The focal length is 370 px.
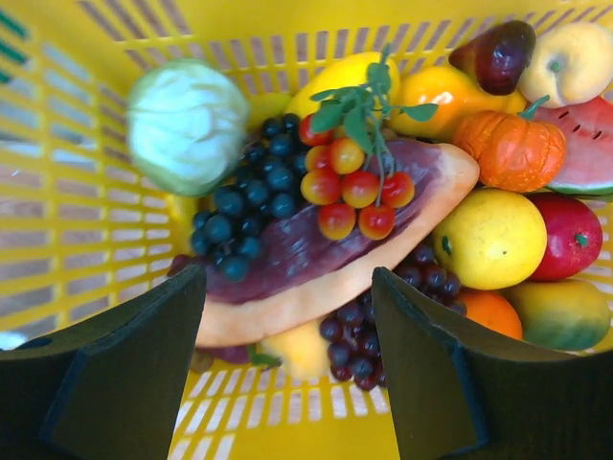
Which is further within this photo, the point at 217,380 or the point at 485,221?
the point at 217,380

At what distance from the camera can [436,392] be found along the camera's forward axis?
0.08 meters

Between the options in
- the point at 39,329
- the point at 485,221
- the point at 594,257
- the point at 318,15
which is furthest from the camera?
the point at 594,257

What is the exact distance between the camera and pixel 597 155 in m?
0.28

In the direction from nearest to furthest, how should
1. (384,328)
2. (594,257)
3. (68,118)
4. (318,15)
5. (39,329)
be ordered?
(384,328) → (39,329) → (68,118) → (318,15) → (594,257)

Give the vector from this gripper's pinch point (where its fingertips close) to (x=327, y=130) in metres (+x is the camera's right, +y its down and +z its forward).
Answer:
(0.022, -0.082, 0.093)

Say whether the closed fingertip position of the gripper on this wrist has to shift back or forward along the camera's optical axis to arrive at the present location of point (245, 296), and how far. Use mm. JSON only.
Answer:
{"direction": "forward", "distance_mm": 117}

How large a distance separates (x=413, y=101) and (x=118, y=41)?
22.7cm

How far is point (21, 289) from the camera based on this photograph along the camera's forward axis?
0.584ft

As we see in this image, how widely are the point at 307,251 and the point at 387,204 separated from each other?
0.06 meters

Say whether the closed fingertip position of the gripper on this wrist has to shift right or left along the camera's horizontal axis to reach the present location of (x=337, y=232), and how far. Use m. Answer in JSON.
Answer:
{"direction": "right", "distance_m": 0.029}

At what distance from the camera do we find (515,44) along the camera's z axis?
0.844ft

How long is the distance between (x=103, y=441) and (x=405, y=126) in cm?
31.3

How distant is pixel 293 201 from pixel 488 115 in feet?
0.52

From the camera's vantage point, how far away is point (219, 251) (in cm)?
25.0

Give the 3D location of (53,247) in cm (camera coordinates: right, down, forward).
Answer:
(-13.6, 1.1, 20.0)

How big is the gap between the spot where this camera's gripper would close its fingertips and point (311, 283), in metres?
0.12

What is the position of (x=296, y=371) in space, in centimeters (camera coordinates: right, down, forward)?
(-0.6, 11.5, 29.7)

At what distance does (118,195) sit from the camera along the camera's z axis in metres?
0.27

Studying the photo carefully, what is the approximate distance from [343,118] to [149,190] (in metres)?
0.17

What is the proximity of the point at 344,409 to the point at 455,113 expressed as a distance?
0.25 metres

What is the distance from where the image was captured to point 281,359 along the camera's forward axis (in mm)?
300

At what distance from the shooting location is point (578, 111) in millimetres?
300

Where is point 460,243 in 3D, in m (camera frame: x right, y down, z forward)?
(0.117, 0.012, 0.277)

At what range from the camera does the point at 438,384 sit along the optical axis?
0.253 feet

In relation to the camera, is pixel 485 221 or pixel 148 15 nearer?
pixel 148 15

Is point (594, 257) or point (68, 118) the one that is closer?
point (68, 118)
